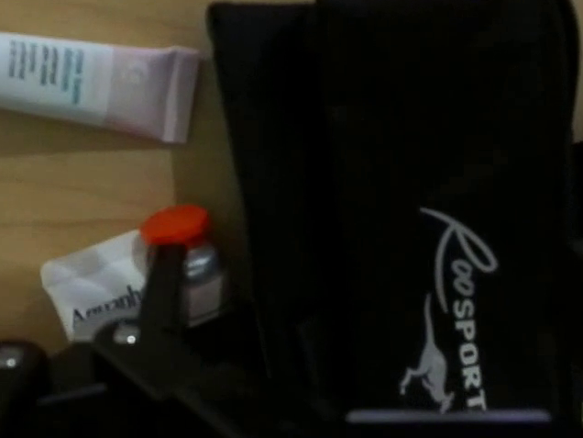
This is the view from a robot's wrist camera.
(1) Find the real distance, not the image one, between the orange-red cap at x=176, y=224 and pixel x=79, y=275. (in inches) Number only.
Solution: 1.1
(2) Quick one: pixel x=31, y=350 nearer the lens than the orange-red cap at x=176, y=224? Answer yes or no.
Solution: yes
(3) How much is the distance from pixel x=231, y=64 to pixel x=31, y=350? (in inches) Number only.
Solution: 3.2
(4) I need to know which of pixel x=331, y=119 and pixel x=240, y=385 is farther from the camera.
Solution: pixel x=331, y=119
(5) Need depth of pixel x=79, y=275 from the camera. (in inches) Number only.
Solution: 6.6
(6) Estimate the real-world distance between pixel x=182, y=232 and pixel x=331, y=119. (in inches) Number only.
Solution: 1.8
(7) Need depth of pixel x=231, y=64 from the camera. (in inches) Number only.
Solution: 6.3
